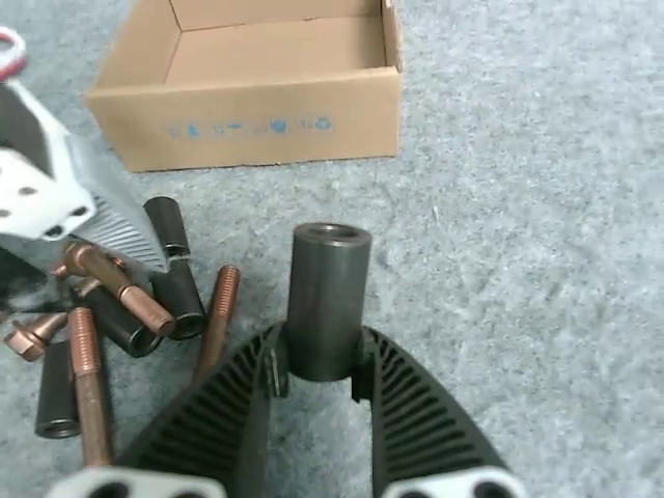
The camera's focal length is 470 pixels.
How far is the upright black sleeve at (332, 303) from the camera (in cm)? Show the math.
True size ≈ 1.8 cm
Edges: (288, 298), (364, 307)
Apparent size = √((364 − 288)² + (307 − 298)²) = 77 px
Distance = focal length × true size ÷ apparent size = 470 × 1.8 ÷ 77 = 11.0 cm
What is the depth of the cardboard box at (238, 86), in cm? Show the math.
True size ≈ 14.8 cm
Edges: (92, 86), (400, 86)
Apparent size = 400 − 92 = 308 px
Distance = focal length × true size ÷ apparent size = 470 × 14.8 ÷ 308 = 22.6 cm
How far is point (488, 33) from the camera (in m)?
0.309
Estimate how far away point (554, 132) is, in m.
0.252
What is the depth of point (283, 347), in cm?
11.5
